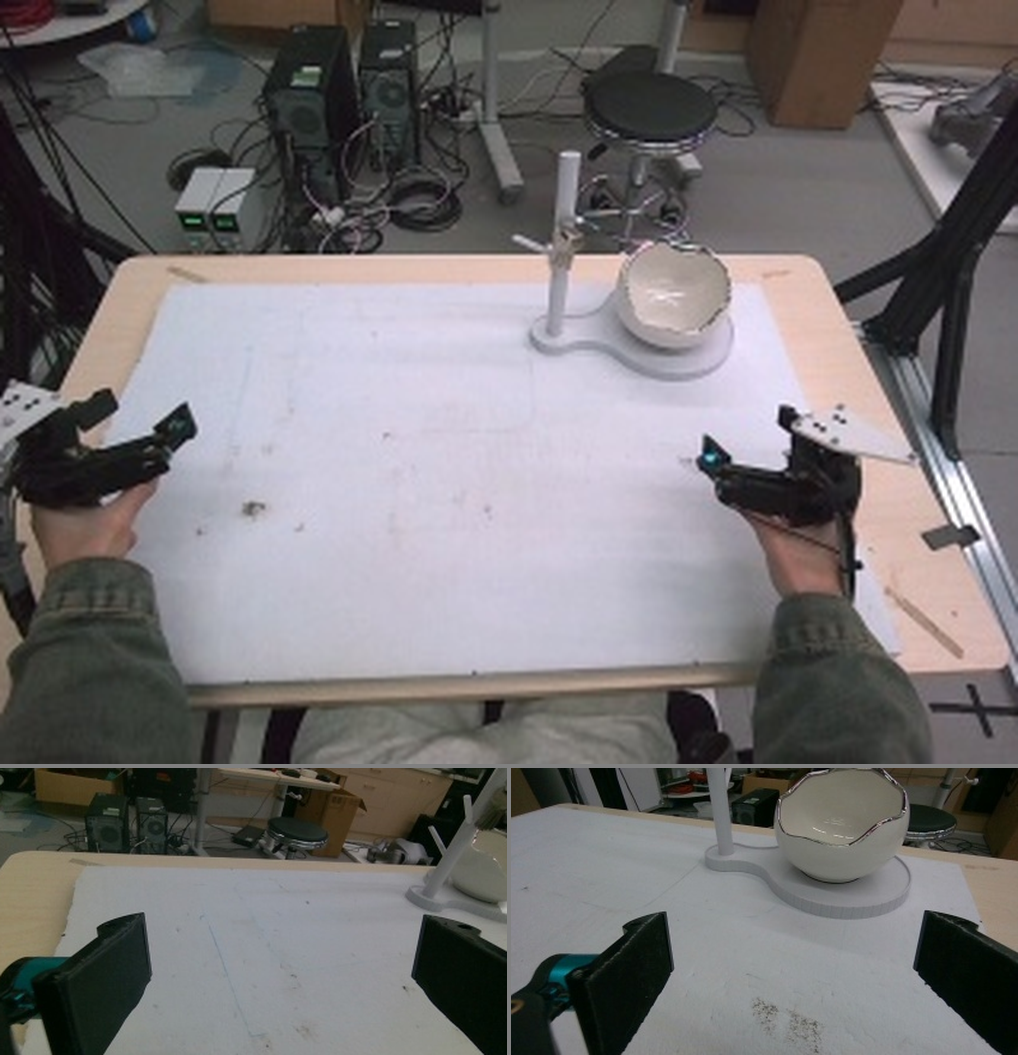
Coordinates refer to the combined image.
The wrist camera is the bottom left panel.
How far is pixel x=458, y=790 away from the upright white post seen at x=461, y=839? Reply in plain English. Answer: The direct distance between pixel x=458, y=790 and the upright white post seen at x=461, y=839 works out to 3673 mm.
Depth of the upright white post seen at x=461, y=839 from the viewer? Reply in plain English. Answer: The depth of the upright white post seen at x=461, y=839 is 386 mm.
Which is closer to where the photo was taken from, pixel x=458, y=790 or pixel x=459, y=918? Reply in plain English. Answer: Checking pixel x=458, y=790 against pixel x=459, y=918, the one with less depth is pixel x=459, y=918.
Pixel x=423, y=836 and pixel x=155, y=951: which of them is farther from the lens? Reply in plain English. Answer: Of pixel x=423, y=836 and pixel x=155, y=951, the camera is farther from pixel x=423, y=836.
